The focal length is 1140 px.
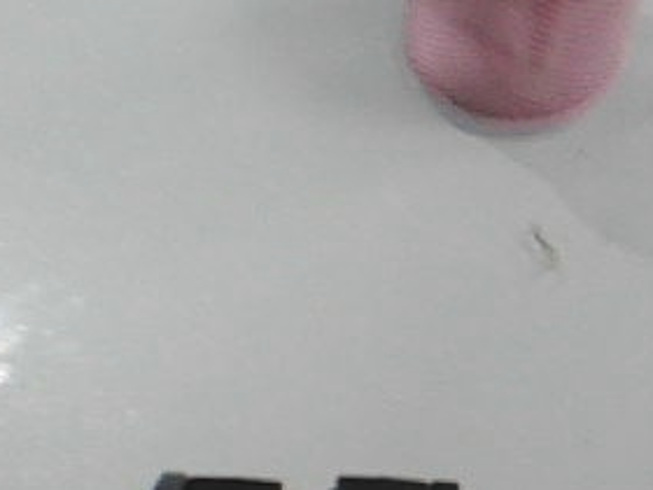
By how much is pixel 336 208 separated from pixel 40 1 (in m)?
0.15

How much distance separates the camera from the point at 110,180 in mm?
410

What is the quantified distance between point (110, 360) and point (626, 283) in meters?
0.17

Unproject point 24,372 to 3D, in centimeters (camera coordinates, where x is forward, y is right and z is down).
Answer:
(37.7, -10.0, 4.2)

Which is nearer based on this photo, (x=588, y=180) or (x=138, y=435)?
(x=138, y=435)

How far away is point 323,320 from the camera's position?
38.0cm

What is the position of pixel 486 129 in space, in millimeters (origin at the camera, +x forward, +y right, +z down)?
(410, 57, -41)

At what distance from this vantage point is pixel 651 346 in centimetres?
36.8

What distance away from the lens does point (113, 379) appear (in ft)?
1.23

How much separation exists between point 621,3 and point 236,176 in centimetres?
14.1

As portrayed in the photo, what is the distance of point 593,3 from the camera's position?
0.35m

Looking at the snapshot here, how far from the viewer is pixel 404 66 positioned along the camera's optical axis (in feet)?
1.40

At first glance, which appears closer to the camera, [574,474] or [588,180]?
[574,474]

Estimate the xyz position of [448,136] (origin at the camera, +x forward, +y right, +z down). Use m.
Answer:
(0.409, 0.043, -0.038)

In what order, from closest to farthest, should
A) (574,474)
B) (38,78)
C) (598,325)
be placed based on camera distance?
(574,474)
(598,325)
(38,78)

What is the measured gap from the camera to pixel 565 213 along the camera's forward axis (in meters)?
0.39

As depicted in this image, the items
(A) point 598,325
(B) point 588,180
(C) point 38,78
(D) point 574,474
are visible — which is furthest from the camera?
(C) point 38,78

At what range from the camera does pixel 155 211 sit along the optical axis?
40.3 cm

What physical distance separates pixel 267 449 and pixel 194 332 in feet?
0.16

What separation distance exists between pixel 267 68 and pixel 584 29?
0.12 metres

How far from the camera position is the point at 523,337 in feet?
1.22

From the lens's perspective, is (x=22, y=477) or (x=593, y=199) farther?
(x=593, y=199)

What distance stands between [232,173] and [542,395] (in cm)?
13.4
